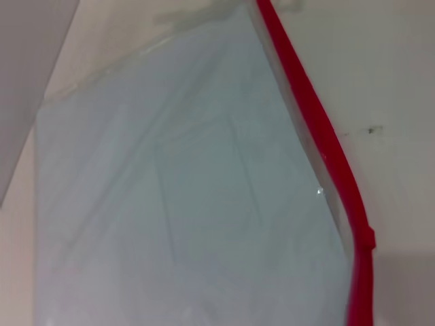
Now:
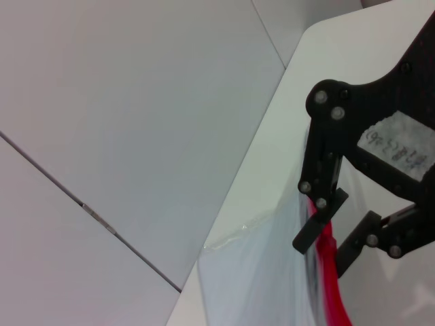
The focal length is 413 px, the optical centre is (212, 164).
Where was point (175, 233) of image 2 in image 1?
out of view
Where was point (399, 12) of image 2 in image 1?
out of view
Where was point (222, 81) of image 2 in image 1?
out of view
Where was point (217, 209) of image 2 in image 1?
[38, 97]
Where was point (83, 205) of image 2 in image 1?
out of view
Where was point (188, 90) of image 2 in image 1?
out of view
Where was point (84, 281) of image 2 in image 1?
out of view
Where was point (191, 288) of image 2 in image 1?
[13, 201]
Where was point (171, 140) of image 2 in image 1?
out of view
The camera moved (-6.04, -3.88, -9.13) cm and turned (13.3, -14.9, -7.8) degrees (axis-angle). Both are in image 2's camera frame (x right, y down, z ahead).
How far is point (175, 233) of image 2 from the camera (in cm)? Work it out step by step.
Same point in image 1: out of view, so can't triangulate
Depth by eye ≈ 47.4 cm
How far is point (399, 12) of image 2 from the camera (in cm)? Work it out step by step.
Same point in image 1: out of view, so can't triangulate
Depth by eye ≈ 61.4 cm
